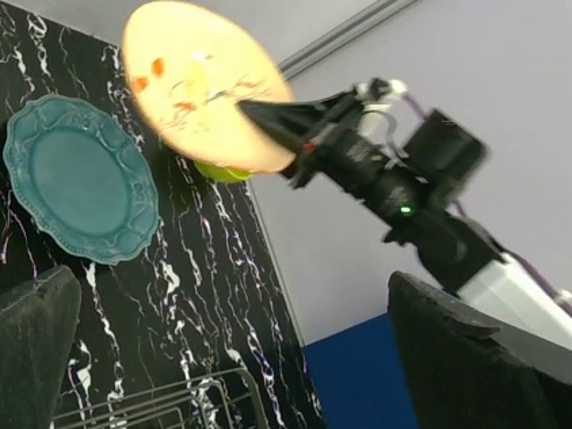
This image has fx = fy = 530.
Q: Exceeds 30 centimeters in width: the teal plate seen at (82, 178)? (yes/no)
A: No.
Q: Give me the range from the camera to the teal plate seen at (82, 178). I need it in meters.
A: 0.601
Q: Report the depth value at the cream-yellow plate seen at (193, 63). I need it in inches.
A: 20.8
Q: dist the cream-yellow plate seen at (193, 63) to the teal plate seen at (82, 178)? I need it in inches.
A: 7.4
